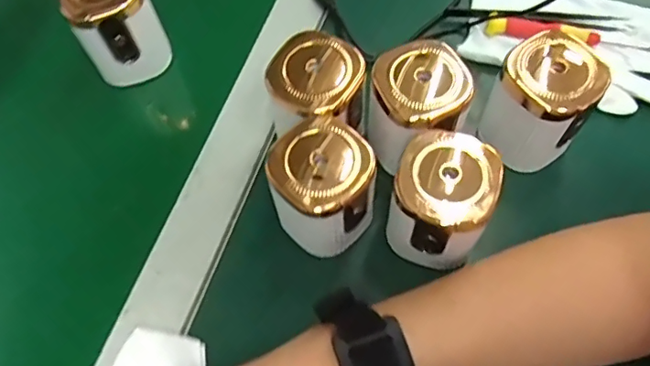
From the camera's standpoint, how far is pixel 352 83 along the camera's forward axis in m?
0.307

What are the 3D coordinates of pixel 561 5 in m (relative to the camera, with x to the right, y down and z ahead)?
(0.189, -0.141, 0.434)

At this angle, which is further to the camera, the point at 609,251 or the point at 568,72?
the point at 568,72

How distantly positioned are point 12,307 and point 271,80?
0.305 meters

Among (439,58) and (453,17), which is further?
(453,17)

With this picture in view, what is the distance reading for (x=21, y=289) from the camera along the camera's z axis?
44.6 centimetres

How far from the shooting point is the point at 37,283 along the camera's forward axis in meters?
0.448

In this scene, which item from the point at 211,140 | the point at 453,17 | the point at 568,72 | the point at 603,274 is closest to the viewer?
the point at 603,274

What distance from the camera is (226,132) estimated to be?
0.377 metres

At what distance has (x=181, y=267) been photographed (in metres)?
0.344

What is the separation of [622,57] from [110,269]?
1.439ft

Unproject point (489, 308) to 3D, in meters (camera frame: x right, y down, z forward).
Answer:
(0.083, 0.063, 0.274)

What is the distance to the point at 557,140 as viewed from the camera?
329 mm

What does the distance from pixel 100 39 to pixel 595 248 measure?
332mm

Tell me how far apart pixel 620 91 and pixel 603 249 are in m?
0.157

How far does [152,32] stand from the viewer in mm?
385

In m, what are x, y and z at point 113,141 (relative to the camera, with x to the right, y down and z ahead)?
(-0.179, -0.035, 0.459)

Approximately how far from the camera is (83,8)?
35.6cm

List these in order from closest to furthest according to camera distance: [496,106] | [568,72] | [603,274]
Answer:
[603,274] < [568,72] < [496,106]

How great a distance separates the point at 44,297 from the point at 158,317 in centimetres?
17.7

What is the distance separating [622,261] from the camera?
0.270 m

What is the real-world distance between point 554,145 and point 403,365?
0.166 metres

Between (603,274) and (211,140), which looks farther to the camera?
(211,140)
